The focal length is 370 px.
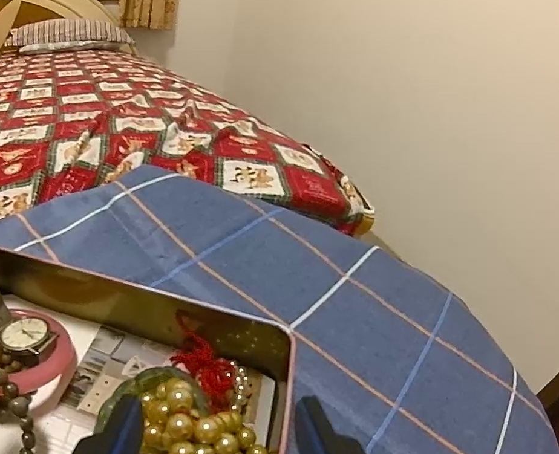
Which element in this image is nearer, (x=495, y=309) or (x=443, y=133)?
(x=495, y=309)

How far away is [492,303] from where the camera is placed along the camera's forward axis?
115.1 cm

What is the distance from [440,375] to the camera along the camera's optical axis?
255 millimetres

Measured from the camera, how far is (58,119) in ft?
1.655

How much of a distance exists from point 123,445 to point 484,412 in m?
0.270

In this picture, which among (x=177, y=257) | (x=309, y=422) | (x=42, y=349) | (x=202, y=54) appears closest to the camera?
(x=309, y=422)

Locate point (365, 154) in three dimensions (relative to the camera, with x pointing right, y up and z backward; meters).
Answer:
(0.378, 0.325, -1.575)

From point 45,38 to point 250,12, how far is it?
1.222 metres

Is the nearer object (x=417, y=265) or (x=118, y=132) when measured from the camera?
(x=118, y=132)

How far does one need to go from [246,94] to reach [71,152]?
1.987m

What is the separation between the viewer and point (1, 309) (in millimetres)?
170

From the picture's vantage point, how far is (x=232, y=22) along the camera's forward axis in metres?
2.240

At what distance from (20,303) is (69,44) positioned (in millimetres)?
1753

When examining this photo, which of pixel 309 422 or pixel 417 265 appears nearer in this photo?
pixel 309 422

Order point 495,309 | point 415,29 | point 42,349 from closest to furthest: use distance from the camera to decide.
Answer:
point 42,349, point 495,309, point 415,29

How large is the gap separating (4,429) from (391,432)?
0.228m

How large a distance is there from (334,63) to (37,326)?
5.688 feet

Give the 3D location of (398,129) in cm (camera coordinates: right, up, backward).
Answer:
(48.7, 40.8, -142.1)

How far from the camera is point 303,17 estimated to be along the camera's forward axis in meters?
1.735

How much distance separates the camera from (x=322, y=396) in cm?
21.2

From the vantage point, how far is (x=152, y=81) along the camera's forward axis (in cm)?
91.4

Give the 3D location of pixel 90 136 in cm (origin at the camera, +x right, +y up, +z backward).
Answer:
(-23.7, 13.0, -43.2)

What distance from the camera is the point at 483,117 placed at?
1.119 meters
